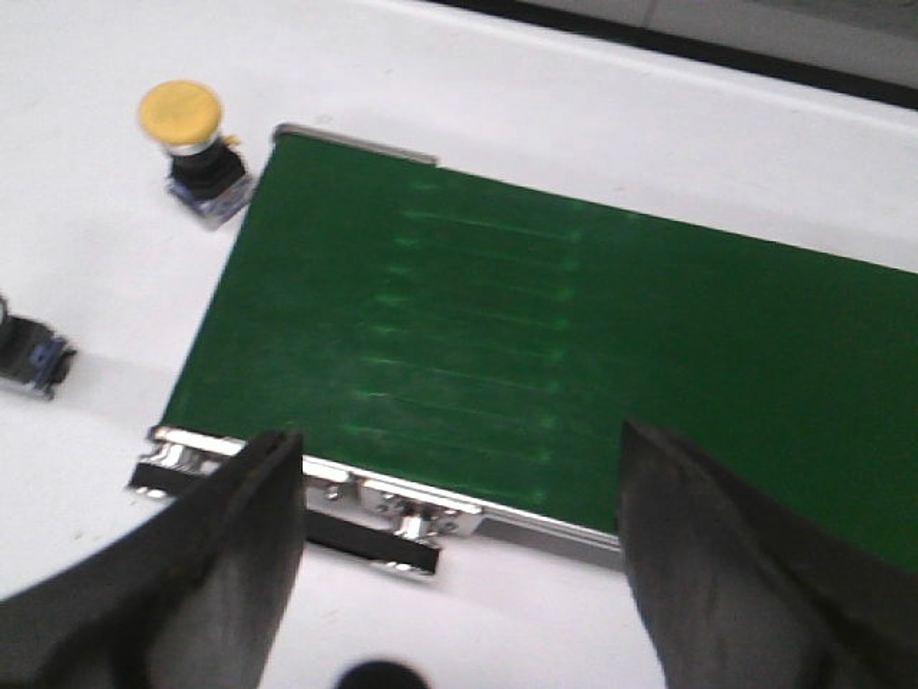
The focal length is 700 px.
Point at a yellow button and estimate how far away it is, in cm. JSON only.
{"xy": [180, 114], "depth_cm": 32.8}
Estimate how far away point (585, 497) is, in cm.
27.1
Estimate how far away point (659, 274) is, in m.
0.314
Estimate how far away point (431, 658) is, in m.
0.306
